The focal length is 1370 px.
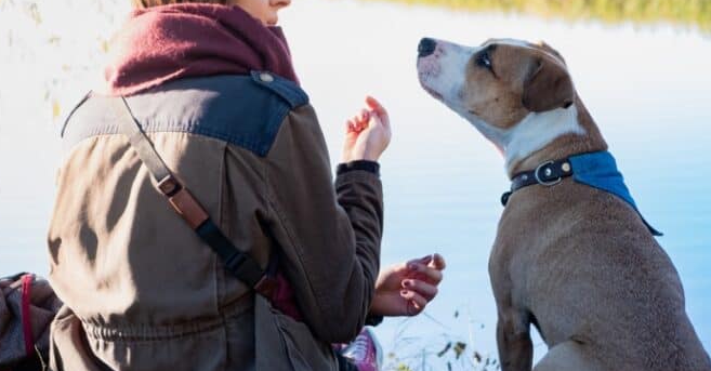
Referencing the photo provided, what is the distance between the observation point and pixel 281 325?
147 inches

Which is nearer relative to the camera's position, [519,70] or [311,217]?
[311,217]

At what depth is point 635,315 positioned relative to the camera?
3.50 meters

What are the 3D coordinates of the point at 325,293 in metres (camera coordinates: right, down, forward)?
(-0.08, 0.29, 3.74)

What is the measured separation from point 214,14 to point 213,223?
0.57 meters

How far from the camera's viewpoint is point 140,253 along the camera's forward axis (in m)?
3.62

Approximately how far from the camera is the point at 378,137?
408 centimetres

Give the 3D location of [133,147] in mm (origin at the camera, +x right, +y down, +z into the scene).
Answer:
(-588, -101, 3650)

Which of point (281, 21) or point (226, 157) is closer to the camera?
point (226, 157)

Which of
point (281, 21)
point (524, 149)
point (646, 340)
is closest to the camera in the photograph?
point (646, 340)

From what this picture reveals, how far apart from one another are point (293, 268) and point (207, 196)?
12.6 inches

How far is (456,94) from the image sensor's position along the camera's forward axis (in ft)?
14.6

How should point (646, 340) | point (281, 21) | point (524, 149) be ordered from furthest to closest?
1. point (281, 21)
2. point (524, 149)
3. point (646, 340)

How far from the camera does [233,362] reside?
374 centimetres

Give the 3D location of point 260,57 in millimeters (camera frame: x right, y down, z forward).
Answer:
(-264, -354, 3799)

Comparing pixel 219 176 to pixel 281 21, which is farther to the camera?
pixel 281 21

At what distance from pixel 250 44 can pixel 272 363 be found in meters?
0.87

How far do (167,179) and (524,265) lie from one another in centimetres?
106

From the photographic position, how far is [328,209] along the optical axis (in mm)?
3646

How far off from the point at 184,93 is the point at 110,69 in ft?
0.87

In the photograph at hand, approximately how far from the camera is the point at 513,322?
395cm

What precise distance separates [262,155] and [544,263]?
34.0 inches

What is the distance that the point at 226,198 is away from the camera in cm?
361
